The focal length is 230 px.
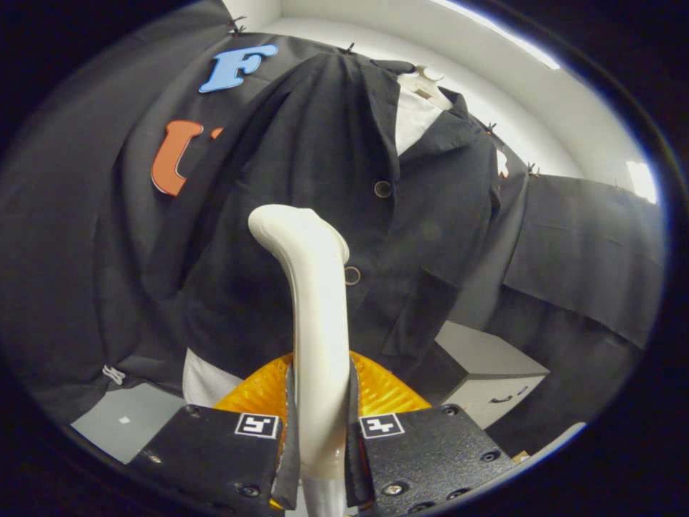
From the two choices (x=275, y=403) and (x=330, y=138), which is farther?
(x=330, y=138)

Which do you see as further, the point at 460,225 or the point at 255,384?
the point at 460,225

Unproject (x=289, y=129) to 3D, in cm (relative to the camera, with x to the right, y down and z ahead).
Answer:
(-5.8, -16.5, 21.4)

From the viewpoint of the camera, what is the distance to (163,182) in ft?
1.757

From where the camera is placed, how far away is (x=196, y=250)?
0.700ft

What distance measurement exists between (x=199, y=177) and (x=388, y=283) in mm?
253

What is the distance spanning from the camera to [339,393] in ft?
0.311

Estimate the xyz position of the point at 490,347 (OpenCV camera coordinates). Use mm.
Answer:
(422, 283, 510)

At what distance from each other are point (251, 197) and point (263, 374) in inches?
7.17

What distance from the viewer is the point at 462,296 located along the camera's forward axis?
98.3 cm

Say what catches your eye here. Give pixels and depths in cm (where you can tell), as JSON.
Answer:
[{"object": "garment steamer", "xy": [313, 301], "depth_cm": 12.0}, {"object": "dark shirt", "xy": [319, 179], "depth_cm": 23.0}, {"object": "hanger", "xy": [427, 82]}]

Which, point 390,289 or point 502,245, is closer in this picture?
point 390,289

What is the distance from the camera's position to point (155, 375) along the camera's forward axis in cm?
70.3

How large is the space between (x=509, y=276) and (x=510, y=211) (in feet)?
1.313

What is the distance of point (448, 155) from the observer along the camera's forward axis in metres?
0.278

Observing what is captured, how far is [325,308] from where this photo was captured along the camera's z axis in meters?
0.119

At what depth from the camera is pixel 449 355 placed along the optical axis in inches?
12.82

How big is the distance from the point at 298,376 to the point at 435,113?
0.413 meters
